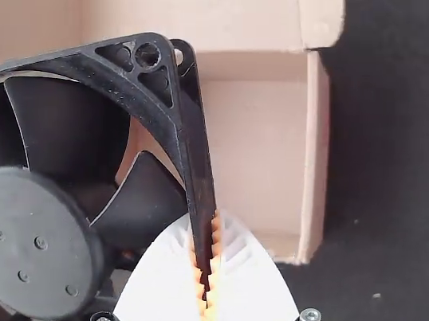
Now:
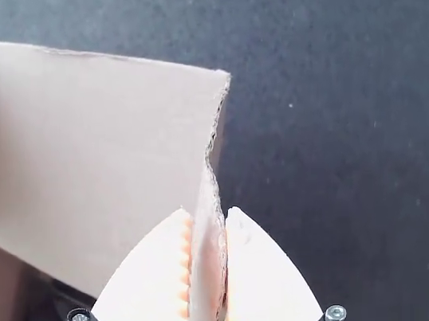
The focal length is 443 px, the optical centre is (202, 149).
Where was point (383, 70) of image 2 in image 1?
out of view
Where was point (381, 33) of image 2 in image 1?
out of view
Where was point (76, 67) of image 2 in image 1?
out of view
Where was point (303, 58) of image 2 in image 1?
out of view
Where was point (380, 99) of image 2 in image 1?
out of view
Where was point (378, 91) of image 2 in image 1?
out of view
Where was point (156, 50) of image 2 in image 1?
out of view
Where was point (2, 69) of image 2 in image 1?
out of view
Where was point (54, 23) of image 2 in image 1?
out of view
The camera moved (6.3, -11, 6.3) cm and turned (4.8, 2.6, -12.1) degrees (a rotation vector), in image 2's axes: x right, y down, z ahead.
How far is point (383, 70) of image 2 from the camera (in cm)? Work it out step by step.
Same point in image 1: out of view, so can't triangulate
Depth ≈ 28.4 cm
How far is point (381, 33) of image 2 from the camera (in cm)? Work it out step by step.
Same point in image 1: out of view, so can't triangulate
Depth ≈ 29.0 cm
